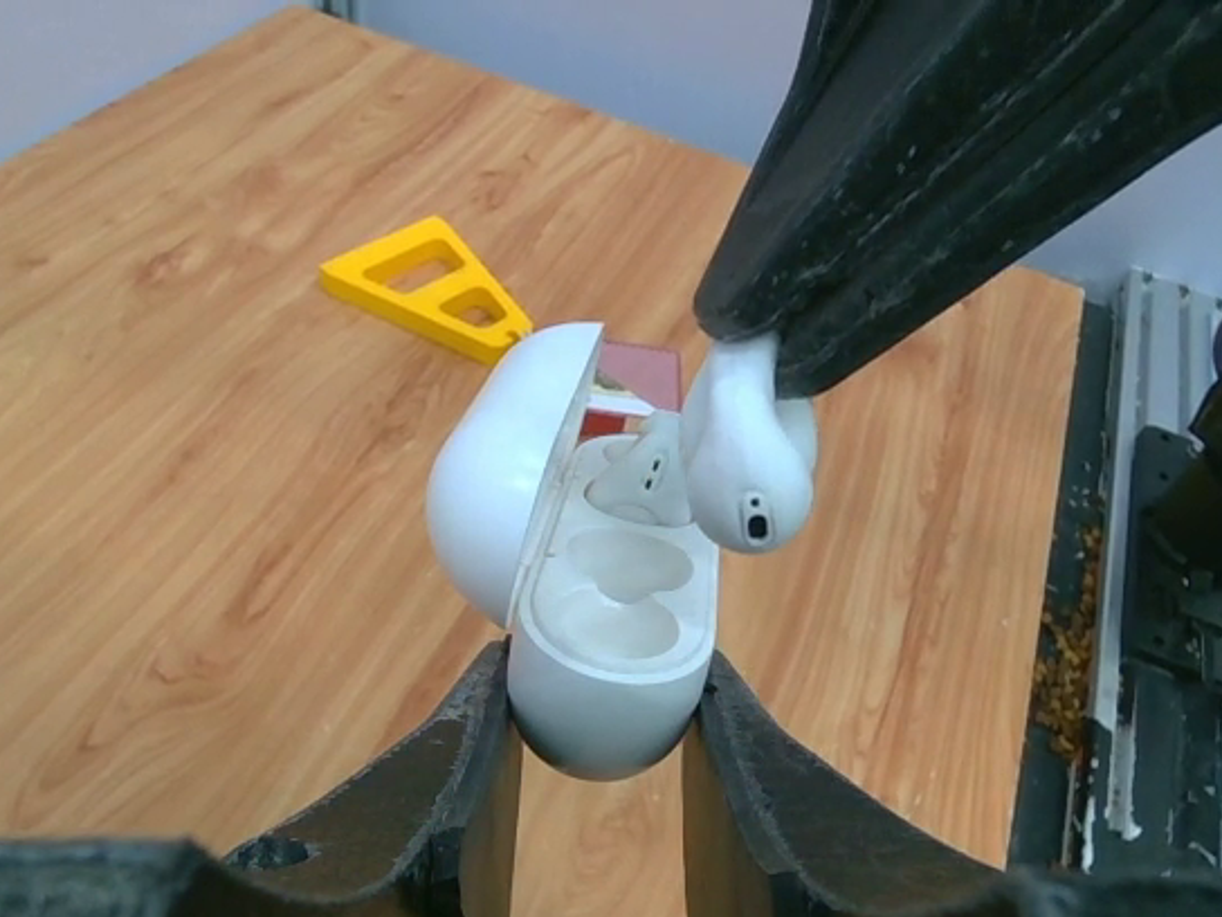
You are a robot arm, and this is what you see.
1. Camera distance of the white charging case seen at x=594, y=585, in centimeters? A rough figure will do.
12
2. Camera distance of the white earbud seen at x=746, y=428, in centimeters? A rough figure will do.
9
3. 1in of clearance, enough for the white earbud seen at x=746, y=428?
yes
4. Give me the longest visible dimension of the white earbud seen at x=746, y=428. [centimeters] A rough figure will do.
2
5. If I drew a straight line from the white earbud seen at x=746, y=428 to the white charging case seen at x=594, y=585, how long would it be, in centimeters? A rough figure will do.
3
